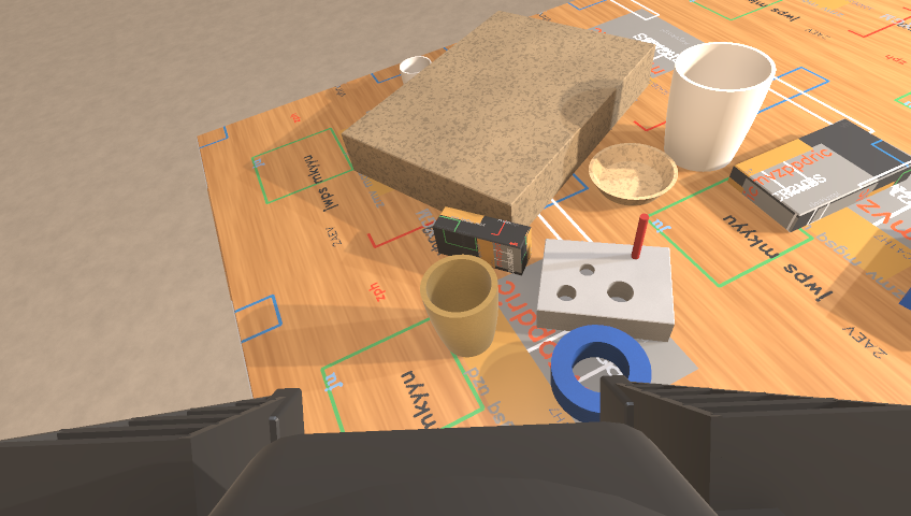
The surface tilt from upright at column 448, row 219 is 90°.
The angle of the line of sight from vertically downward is 40°.
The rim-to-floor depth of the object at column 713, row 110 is 6.9 centimeters.
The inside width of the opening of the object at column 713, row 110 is 6.0 centimeters.
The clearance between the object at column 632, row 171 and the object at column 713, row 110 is 0.8 centimeters.
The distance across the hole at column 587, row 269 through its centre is 1.0 centimeters.
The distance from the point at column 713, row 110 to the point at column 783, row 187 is 7.4 centimeters.
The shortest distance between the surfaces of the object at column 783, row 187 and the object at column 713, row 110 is 1.3 centimeters.
